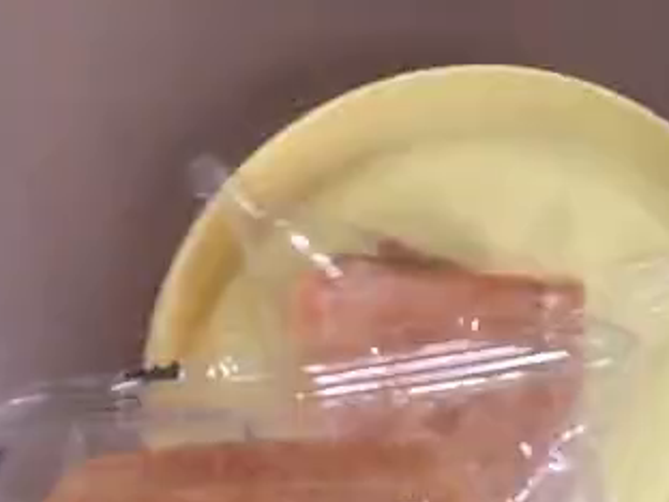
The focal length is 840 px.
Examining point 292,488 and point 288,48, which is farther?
point 288,48

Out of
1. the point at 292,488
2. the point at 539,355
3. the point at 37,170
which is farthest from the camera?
the point at 37,170

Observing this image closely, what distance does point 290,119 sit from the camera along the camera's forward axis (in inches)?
9.78

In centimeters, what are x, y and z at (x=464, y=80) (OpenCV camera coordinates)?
(3.5, -4.5, 23.2)

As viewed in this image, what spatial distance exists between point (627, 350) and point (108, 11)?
18.0 centimetres

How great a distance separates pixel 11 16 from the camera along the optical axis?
9.62 inches

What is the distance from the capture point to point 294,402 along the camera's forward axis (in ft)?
0.680

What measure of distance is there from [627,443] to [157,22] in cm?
18.5

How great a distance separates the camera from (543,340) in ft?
0.738

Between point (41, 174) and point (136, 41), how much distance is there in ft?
0.154

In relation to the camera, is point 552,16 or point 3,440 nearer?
point 3,440

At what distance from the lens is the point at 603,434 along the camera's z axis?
24.3cm

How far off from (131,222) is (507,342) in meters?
0.112

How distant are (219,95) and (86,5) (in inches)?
1.79

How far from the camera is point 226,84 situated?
0.247 metres

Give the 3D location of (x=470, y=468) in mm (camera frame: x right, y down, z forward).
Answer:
(21, 34, 127)

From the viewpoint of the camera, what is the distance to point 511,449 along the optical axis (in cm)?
21.7

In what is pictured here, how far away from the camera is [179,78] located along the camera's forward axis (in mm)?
247

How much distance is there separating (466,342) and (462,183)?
0.171 feet

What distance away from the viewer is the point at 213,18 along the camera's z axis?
24.8 cm

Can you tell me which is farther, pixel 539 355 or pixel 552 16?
pixel 552 16

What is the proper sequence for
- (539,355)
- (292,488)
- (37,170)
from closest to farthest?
1. (292,488)
2. (539,355)
3. (37,170)

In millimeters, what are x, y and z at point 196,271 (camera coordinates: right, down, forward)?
(-38, 6, 229)
